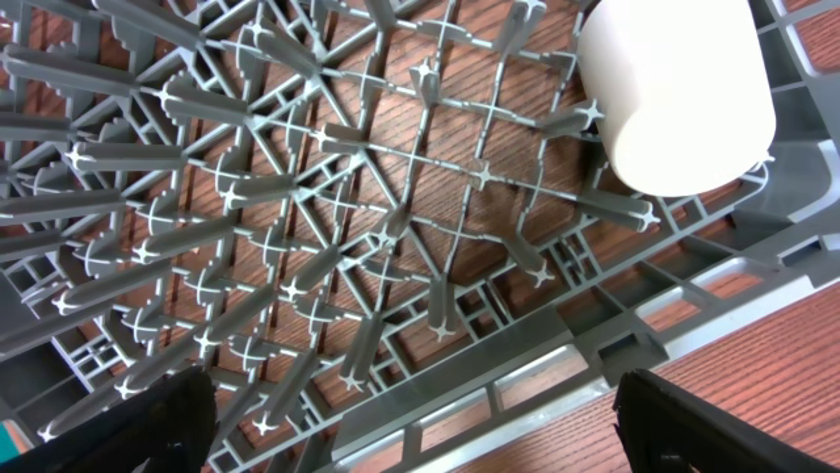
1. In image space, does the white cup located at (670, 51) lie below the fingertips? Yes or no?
no
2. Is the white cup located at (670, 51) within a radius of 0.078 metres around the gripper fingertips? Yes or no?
no
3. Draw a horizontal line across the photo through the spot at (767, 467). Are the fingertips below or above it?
above
